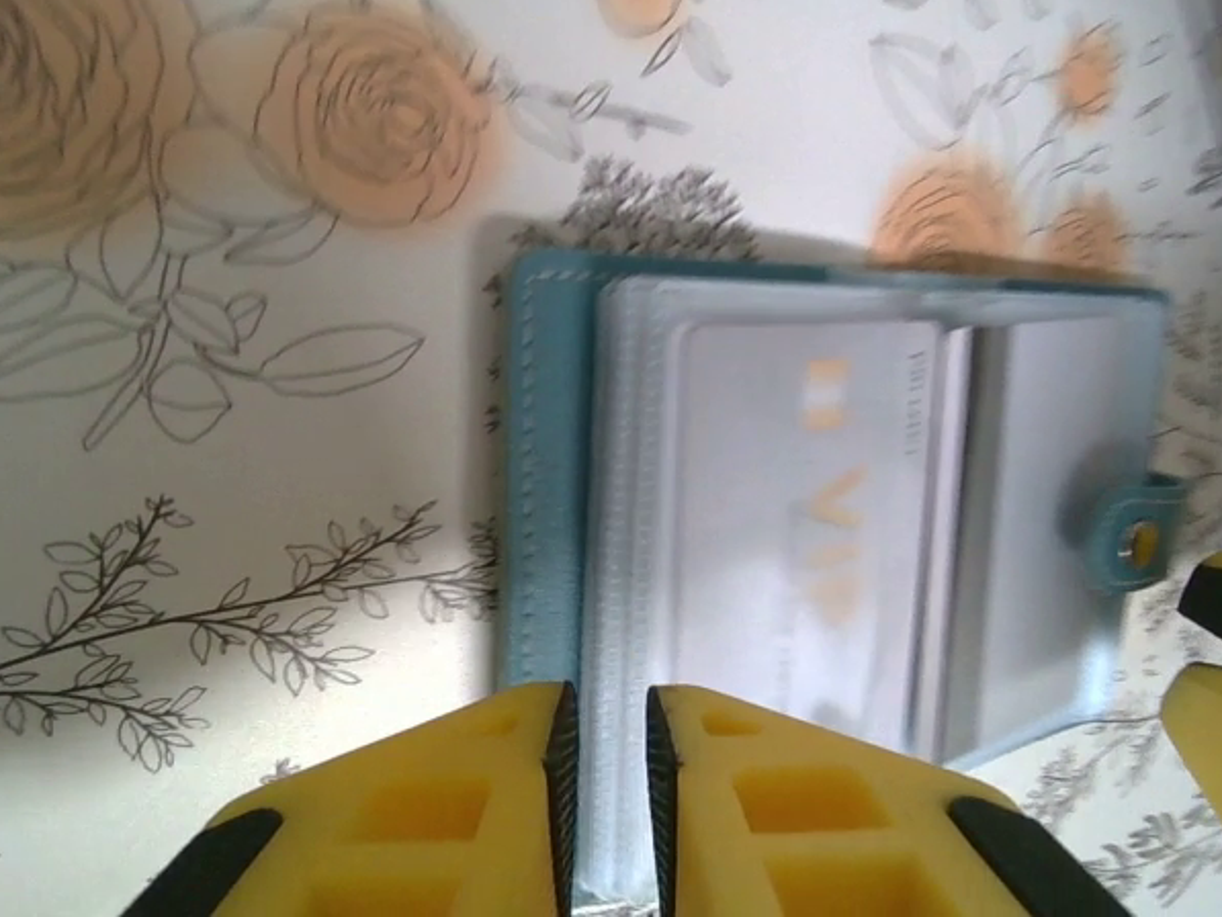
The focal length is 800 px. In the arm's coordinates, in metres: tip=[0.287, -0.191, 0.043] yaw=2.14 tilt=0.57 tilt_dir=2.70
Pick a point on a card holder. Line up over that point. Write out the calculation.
Card holder: pixel (547, 529)
Spot straight below the gripper: (532, 640)
Error right in the image ≈ 0.002 m
Error up in the image ≈ 0.016 m
Image right, in the arm's axes = (cos(yaw), sin(yaw)) = (cos(2.14), sin(2.14)) = (-0.539, 0.842)
Image up, in the arm's axes = (-sin(yaw), cos(yaw)) = (-0.842, -0.539)
Move = error right * image right + error up * image up = 0.002 * (-0.539, 0.842) + 0.016 * (-0.842, -0.539) = (-0.015, -0.007) m
Goal = tip + move = (0.287, -0.191) + (-0.015, -0.007) = (0.272, -0.198) m
Distance to move = sqrt((-0.015)^2 + (-0.007)^2) = 0.017 m
Lined up before the move (within 0.02 m)? 0.017 < 0.02, so yes
